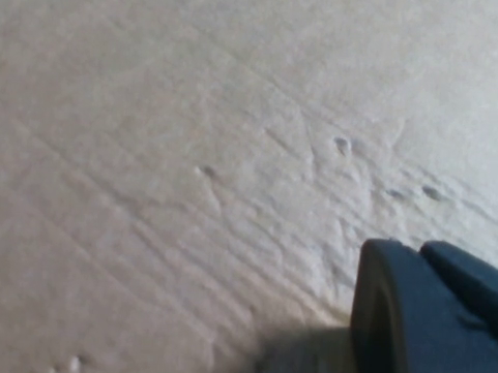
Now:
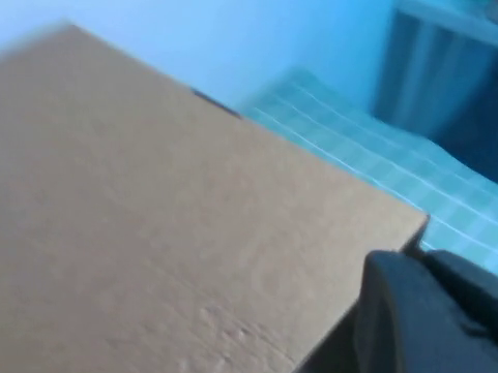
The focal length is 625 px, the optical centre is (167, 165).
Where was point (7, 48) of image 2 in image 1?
out of view
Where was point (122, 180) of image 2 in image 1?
out of view
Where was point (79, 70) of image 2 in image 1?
out of view
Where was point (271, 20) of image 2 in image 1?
out of view
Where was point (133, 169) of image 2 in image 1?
out of view
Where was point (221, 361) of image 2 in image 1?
hidden
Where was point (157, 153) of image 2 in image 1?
out of view
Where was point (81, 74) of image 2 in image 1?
out of view
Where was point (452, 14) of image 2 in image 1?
out of view
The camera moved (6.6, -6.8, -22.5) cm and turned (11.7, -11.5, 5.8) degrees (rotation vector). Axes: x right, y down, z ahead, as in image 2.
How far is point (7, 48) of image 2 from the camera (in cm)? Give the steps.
Same point in image 1: out of view, so can't triangulate
Depth ≈ 60.7 cm
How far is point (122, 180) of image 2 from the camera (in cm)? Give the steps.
Same point in image 1: out of view, so can't triangulate
Depth ≈ 48.0 cm
